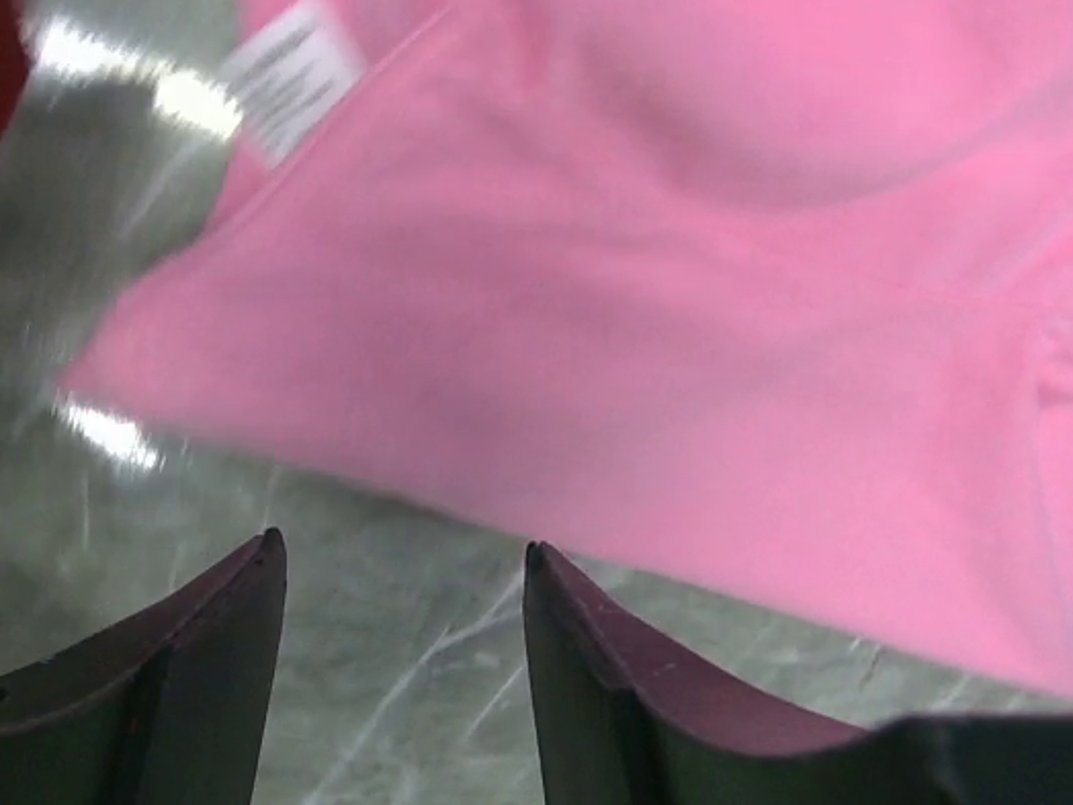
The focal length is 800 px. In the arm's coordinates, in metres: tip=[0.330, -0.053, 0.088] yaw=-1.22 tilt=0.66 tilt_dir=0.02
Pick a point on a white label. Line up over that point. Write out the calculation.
White label: at (297, 70)
Going straight down, the gripper lands at: (348, 454)
Gap right in the picture ≈ -0.011 m
Gap up in the picture ≈ 0.095 m
Picture right, in the arm's axes = (cos(yaw), sin(yaw)) = (cos(-1.22), sin(-1.22)) = (0.344, -0.939)
Picture up, in the arm's axes = (-sin(yaw), cos(yaw)) = (0.939, 0.344)
Move = gap right · picture right + gap up · picture up = -0.011 · (0.344, -0.939) + 0.095 · (0.939, 0.344) = (0.085, 0.043) m
New position = tip + move = (0.330, -0.053) + (0.085, 0.043) = (0.415, -0.010) m
Length of the move = √(0.085² + 0.043²) = 0.095 m
Already lined up (within 0.02 m)? 0.095 ≥ 0.02, so no
